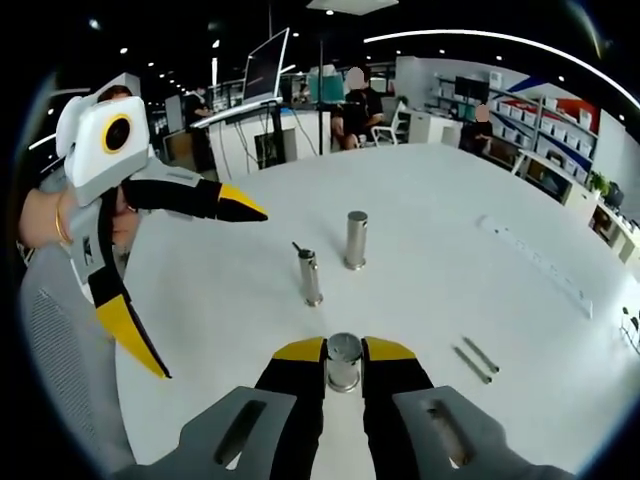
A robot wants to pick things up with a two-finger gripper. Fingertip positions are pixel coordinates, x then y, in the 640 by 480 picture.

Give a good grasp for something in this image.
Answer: [[336, 238], [375, 241]]

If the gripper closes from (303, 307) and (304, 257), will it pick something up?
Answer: Yes

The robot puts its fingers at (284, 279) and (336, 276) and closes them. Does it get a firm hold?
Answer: Yes

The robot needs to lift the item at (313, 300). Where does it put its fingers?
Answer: [[283, 284], [336, 277]]

